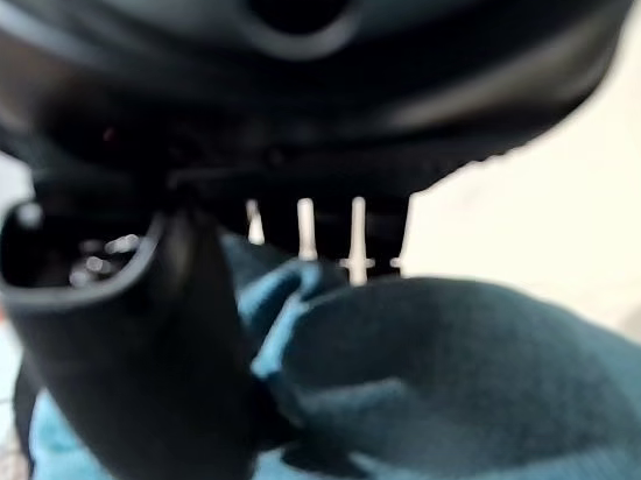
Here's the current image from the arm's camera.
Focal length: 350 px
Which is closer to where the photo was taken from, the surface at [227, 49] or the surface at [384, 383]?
surface at [227, 49]

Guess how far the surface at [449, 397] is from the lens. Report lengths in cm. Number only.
9.6

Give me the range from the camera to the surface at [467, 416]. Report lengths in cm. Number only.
9.6

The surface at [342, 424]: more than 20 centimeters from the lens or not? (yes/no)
No.

